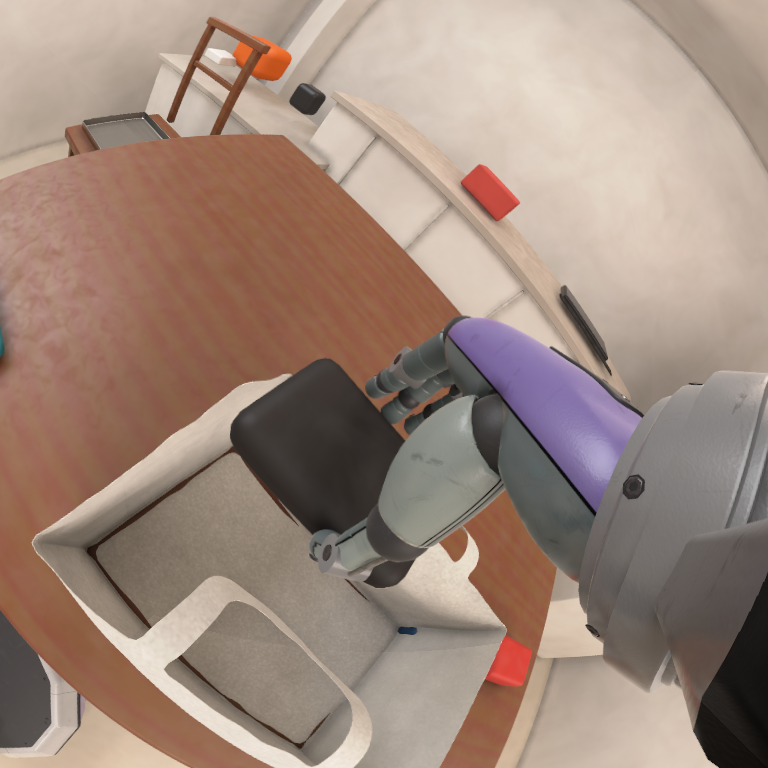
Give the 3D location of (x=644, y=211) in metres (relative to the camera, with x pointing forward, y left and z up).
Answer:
(1.383, -1.500, 0.993)

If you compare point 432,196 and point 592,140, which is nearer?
point 432,196

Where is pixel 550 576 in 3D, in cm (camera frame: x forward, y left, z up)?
(73.3, -44.3, -51.2)

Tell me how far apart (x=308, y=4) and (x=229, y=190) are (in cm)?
247.0

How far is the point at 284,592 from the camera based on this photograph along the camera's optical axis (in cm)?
37.5

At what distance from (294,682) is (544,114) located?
7.933ft

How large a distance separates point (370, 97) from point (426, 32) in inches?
23.94

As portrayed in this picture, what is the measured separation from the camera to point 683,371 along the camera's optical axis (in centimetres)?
169.2

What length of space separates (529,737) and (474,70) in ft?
13.225

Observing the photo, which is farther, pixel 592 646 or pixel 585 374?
pixel 592 646

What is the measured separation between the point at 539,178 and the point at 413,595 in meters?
2.100

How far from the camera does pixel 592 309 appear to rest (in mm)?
1852

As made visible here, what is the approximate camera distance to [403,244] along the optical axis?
1279 millimetres

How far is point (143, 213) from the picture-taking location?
483 millimetres

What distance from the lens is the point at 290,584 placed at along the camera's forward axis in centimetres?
38.6

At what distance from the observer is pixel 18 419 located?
245 mm

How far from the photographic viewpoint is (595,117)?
123.0 cm

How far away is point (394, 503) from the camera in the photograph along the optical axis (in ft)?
0.301

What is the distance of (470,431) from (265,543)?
0.411 metres

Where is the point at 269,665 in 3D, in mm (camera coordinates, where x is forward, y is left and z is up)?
(309, 144, -353)

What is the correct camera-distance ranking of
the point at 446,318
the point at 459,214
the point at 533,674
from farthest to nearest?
the point at 533,674 → the point at 459,214 → the point at 446,318

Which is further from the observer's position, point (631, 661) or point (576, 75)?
point (576, 75)

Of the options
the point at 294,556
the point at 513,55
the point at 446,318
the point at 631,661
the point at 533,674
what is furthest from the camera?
the point at 533,674
